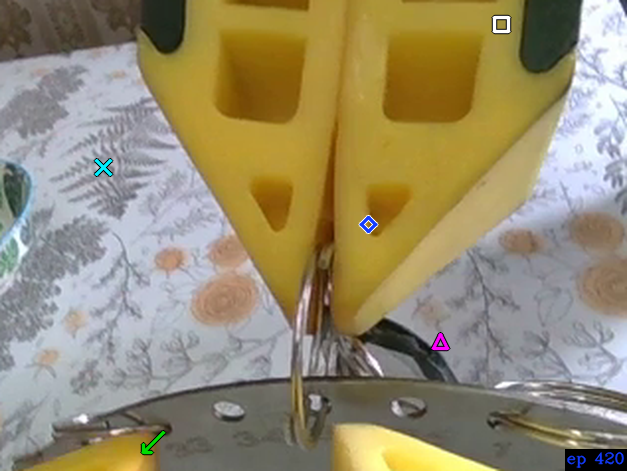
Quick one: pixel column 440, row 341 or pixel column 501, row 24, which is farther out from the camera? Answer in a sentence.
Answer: It would be pixel column 440, row 341.
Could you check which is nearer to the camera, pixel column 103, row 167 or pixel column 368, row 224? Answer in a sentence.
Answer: Pretty sure it's pixel column 368, row 224.
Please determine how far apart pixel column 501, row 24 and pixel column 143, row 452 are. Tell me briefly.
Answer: Estimated: 62 mm.
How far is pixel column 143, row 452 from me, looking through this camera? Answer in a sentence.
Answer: It's roughly 86 mm from the lens.
